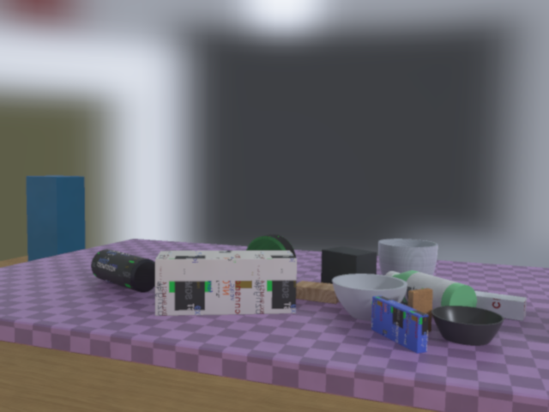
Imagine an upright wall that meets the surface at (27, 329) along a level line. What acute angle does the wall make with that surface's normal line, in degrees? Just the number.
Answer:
89
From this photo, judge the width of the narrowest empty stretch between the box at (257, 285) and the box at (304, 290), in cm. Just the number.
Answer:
1.5
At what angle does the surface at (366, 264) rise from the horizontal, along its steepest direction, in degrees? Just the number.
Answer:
90
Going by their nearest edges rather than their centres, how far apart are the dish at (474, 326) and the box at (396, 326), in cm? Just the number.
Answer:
3.6
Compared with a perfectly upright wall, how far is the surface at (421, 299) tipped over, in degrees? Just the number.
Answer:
0
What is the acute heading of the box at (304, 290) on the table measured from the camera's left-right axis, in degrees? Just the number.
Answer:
25
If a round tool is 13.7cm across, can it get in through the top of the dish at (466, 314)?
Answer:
No
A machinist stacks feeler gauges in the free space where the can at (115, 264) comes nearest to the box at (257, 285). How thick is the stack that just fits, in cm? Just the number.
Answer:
6.3
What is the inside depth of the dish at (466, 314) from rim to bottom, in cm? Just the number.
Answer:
2.1
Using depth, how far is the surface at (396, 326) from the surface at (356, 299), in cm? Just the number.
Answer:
7.9
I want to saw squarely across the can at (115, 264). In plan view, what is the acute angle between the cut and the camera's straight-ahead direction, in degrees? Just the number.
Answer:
44
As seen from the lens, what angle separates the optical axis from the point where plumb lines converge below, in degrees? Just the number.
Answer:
85
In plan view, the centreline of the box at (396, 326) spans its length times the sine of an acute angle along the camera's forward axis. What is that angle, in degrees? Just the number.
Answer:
67
